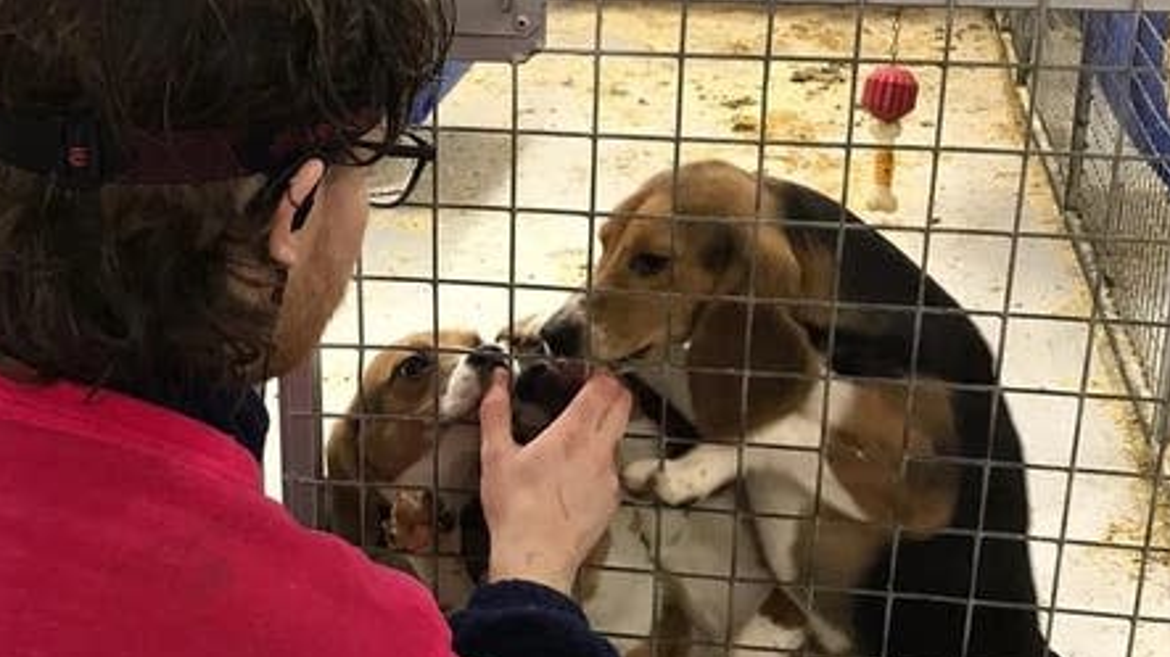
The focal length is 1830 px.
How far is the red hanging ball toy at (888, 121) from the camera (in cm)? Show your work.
Opposite edges: (901, 65), (872, 211)
Actual size ≈ 29.0 cm
Size in pixels = √((901 - 872)² + (211 - 65)²) = 149 px
Distance = focal length × actual size / size in pixels = 1830 × 29.0 / 149 = 356.2 cm
